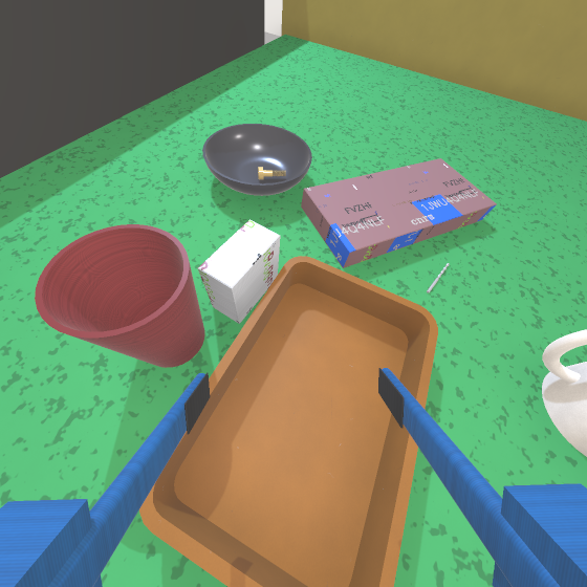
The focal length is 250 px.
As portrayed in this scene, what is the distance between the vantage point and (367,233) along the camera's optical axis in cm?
26.7

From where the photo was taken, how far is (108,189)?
0.996 feet

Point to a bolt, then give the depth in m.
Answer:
[269,173], 0.329 m

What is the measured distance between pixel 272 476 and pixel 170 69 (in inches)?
28.14

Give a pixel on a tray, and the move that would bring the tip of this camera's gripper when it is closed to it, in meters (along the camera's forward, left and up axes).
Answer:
[301, 439], offset (0.074, -0.006, -0.069)

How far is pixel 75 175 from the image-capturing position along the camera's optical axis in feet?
1.019

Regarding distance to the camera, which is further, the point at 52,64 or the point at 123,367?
the point at 52,64

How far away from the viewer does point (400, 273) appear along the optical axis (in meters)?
0.279

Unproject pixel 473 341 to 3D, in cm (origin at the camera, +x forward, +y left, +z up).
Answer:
(24.3, -17.7, -4.7)

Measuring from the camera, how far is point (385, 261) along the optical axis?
0.939ft

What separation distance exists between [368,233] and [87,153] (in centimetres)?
38.8

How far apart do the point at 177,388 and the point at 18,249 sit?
0.225 metres

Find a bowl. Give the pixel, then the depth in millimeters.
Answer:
(254, 151), 358 millimeters

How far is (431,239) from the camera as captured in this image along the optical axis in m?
0.313

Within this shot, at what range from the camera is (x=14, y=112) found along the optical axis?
1.098 ft

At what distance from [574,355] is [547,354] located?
0.087m

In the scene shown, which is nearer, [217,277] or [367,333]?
[217,277]

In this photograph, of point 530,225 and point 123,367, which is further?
point 530,225

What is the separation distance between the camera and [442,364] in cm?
22.8

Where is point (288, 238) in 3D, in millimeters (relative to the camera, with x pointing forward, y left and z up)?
(290, 6, 65)

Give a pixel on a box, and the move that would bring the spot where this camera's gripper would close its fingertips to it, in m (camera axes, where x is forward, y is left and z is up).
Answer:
(241, 270), offset (0.074, 0.039, 0.056)

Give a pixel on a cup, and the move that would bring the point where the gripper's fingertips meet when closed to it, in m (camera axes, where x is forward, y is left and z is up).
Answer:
(125, 294), offset (0.072, 0.124, 0.039)
